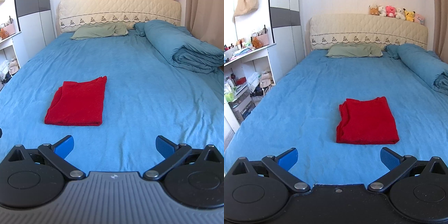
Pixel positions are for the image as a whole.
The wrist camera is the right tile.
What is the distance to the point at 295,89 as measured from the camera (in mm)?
785

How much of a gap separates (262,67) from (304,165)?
4.049 ft

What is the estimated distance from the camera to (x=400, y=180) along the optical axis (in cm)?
5.9

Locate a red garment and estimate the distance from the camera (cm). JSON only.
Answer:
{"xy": [366, 121], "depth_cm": 48.1}

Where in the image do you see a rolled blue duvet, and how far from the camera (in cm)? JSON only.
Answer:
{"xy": [440, 72], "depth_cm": 57.5}

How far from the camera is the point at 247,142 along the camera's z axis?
0.44 m

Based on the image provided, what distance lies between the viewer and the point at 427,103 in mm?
562

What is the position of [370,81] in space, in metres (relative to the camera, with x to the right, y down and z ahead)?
(0.230, -0.209, 0.824)

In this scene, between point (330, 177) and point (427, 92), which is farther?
point (427, 92)

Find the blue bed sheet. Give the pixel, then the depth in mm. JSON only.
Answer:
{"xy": [299, 106], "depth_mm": 631}

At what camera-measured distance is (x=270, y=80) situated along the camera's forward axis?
110.8 centimetres

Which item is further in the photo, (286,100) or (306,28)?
(306,28)

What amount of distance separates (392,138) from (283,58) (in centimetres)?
140.5

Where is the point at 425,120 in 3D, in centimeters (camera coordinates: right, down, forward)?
(38.4, 3.0, 45.6)

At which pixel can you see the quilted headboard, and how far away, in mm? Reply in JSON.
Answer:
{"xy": [368, 30], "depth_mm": 1520}

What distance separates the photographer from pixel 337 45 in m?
1.48

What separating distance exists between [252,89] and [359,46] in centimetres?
128.9

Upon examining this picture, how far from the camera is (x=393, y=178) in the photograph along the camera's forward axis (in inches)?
2.49

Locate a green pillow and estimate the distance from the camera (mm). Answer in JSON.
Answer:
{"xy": [354, 50], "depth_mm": 1364}

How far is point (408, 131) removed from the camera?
0.42m

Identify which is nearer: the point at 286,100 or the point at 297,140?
the point at 297,140

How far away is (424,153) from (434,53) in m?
1.34
